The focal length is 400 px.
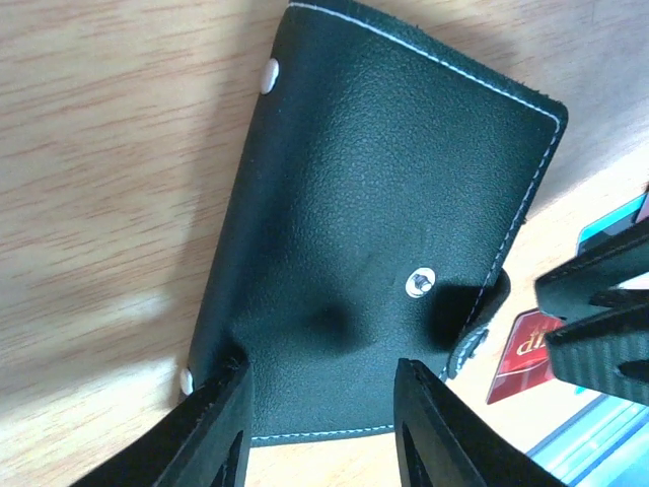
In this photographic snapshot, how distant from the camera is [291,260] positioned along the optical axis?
8.6 centimetres

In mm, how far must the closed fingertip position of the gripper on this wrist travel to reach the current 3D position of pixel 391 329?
23

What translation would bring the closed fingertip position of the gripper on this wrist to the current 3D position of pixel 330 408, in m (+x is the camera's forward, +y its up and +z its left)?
(0.014, -0.012, -0.002)

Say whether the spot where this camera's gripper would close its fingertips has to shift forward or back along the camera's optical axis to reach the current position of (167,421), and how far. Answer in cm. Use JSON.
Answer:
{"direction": "back", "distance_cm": 3.1}

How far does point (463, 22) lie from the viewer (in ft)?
0.327

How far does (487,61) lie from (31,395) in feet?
0.458

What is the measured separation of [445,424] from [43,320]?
0.266 feet

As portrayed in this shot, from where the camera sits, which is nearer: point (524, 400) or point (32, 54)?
point (32, 54)

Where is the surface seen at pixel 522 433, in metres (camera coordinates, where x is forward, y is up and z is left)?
(0.237, -0.116, -0.121)

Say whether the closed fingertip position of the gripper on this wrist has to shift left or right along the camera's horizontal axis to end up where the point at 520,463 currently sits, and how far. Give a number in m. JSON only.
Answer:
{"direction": "right", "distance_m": 0.027}

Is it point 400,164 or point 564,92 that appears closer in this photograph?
point 400,164

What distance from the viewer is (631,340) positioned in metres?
0.093

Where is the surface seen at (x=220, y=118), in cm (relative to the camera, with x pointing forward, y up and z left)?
(8.2, 2.5, 2.1)

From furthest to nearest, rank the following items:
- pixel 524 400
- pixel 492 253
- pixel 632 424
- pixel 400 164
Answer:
1. pixel 632 424
2. pixel 524 400
3. pixel 492 253
4. pixel 400 164

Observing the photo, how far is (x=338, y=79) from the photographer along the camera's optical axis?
0.074 metres

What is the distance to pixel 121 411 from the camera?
0.326 feet

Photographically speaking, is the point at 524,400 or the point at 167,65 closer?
the point at 167,65

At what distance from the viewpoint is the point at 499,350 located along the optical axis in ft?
0.588

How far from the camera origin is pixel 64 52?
6.6 centimetres

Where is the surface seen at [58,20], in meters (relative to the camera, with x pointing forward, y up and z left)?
(0.064, 0.036, 0.043)

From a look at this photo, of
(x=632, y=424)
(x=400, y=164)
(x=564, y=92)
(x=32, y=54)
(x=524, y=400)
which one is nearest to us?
(x=32, y=54)

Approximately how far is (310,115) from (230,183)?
25 mm

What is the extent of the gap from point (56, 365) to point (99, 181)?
0.044 meters

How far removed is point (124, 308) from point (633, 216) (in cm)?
21.7

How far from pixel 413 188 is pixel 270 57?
4.1 cm

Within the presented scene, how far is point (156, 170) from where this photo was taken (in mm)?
80

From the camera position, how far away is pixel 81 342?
8.8 centimetres
